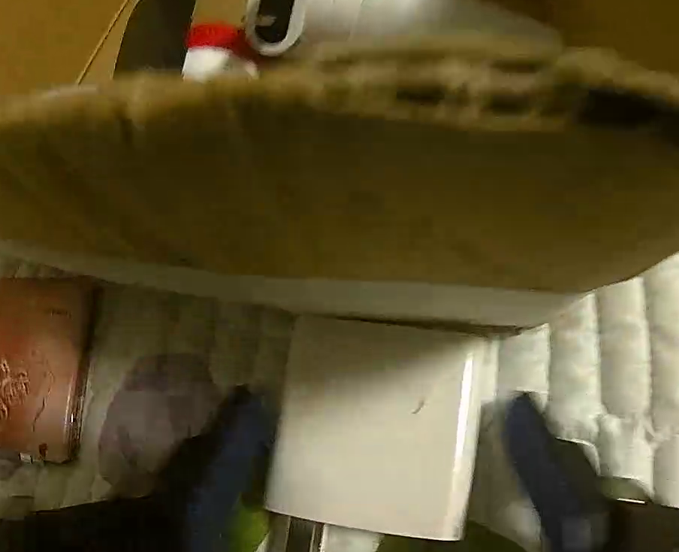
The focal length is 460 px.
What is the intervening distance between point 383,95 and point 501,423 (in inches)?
4.06

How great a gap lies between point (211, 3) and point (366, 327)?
0.162 m

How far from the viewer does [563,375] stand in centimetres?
11.3

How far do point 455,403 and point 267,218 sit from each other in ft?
0.224

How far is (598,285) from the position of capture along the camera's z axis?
65 mm

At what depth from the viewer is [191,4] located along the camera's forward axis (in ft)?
0.402

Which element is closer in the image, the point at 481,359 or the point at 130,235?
the point at 130,235

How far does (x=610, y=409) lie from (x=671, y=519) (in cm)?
4.8

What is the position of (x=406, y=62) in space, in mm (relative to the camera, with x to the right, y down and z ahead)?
(4, -15, 30)

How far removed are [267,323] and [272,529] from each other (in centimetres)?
5.8

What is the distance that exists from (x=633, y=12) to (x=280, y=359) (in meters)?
0.122

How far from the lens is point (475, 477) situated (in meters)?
0.109

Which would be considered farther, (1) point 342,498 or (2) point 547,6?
(2) point 547,6

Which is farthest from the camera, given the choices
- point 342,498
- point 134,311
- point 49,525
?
point 134,311

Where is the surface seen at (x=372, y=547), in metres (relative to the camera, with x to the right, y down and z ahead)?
(0.007, 0.073, 0.109)

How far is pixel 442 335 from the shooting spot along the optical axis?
10.7cm

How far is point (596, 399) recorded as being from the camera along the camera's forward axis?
106 mm

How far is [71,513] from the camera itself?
6.9 centimetres

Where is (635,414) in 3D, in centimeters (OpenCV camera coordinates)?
(7.6, 3.6, 9.9)

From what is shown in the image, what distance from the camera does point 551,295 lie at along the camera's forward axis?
0.072 metres

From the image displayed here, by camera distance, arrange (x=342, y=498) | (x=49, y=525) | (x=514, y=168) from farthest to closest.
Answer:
(x=342, y=498) > (x=49, y=525) > (x=514, y=168)

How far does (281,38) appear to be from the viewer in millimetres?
125

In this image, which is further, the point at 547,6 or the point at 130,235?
the point at 547,6
